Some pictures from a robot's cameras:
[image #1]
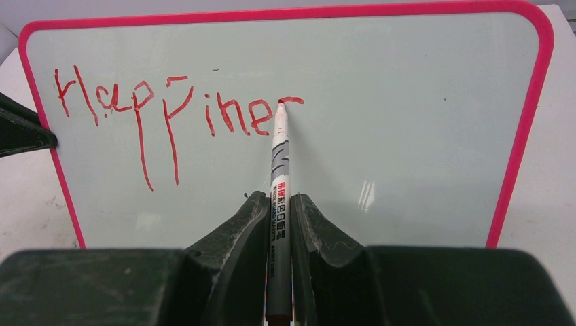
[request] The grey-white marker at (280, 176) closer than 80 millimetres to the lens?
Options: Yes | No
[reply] No
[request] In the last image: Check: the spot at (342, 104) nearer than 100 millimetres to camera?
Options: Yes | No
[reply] No
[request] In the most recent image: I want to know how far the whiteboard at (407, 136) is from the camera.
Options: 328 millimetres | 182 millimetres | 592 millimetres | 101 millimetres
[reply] 182 millimetres
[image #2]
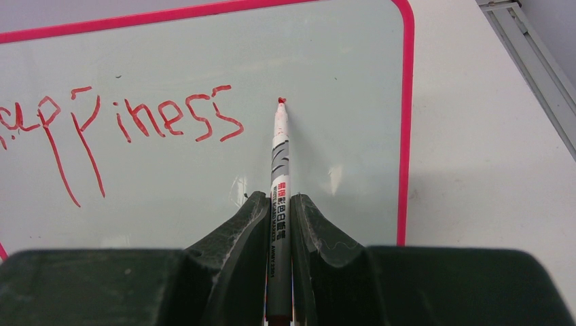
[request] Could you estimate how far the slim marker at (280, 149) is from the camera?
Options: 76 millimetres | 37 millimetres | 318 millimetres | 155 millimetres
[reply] 155 millimetres
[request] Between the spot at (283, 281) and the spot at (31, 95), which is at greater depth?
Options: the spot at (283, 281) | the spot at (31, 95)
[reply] the spot at (31, 95)
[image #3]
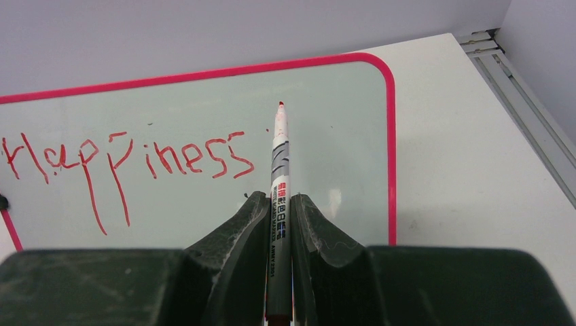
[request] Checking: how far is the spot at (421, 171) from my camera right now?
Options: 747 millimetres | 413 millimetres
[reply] 413 millimetres
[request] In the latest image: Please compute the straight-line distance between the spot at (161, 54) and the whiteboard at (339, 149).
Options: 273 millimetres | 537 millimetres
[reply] 537 millimetres
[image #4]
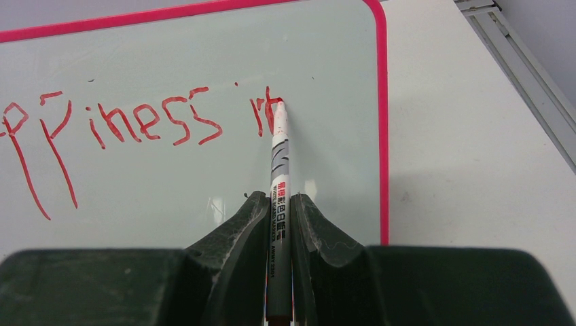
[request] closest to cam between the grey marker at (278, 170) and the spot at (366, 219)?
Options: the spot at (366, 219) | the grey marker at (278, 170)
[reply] the grey marker at (278, 170)
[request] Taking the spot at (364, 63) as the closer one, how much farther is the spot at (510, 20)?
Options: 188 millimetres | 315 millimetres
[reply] 315 millimetres
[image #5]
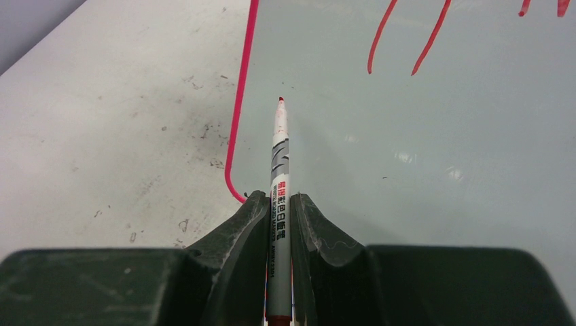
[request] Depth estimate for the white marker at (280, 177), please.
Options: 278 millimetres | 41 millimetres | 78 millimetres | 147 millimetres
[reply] 147 millimetres
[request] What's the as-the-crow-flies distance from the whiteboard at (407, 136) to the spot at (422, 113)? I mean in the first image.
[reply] 16 millimetres
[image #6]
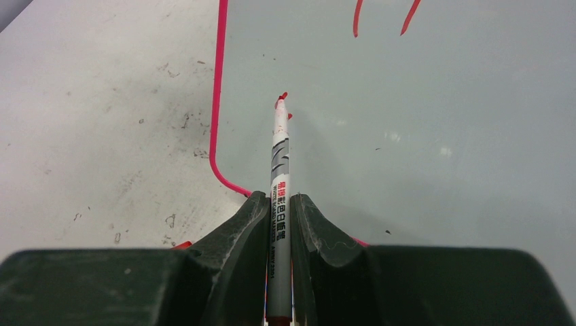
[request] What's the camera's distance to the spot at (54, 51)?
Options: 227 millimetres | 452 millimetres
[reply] 452 millimetres
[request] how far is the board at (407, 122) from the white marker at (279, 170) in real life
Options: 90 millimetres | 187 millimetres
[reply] 90 millimetres
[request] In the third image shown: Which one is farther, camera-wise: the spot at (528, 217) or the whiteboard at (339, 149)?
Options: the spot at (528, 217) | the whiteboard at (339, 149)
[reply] the spot at (528, 217)
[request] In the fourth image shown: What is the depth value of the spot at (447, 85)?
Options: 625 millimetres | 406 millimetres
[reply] 406 millimetres
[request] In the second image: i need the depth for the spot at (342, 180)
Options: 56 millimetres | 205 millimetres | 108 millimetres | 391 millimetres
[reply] 205 millimetres
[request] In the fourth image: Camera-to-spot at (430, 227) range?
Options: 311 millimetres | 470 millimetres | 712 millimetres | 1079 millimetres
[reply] 311 millimetres
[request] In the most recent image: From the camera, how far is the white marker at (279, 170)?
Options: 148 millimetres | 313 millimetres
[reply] 148 millimetres
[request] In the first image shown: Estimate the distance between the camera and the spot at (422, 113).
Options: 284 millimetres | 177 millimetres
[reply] 177 millimetres
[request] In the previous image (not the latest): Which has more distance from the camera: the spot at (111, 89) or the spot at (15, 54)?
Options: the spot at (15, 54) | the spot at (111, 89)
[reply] the spot at (15, 54)
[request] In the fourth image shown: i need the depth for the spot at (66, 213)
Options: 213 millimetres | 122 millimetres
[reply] 213 millimetres
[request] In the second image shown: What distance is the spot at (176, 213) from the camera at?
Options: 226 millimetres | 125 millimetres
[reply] 226 millimetres
